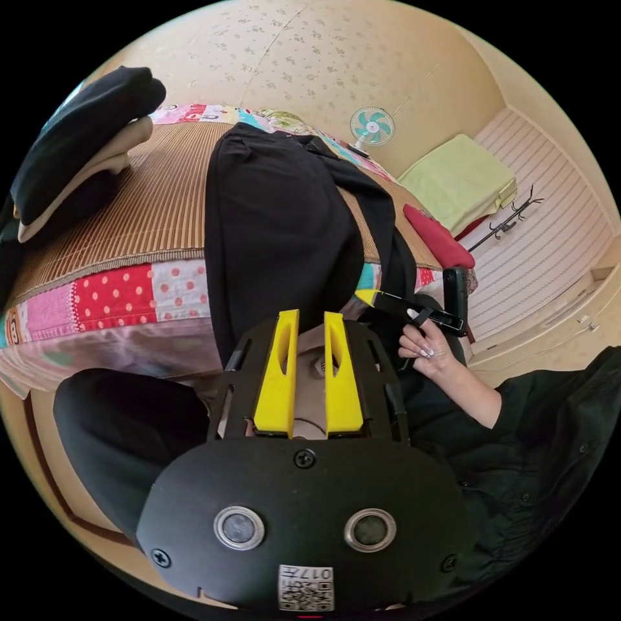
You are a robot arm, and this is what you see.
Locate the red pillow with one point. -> <440, 239>
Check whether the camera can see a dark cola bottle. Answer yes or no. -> No
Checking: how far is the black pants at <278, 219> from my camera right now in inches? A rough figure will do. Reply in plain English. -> From the lens, the black pants at <278, 219> are about 11 inches away.
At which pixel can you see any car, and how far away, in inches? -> I don't see any car in this image.
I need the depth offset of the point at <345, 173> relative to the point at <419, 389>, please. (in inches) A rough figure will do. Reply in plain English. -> The depth gap between the point at <419, 389> and the farther point at <345, 173> is 5 inches.
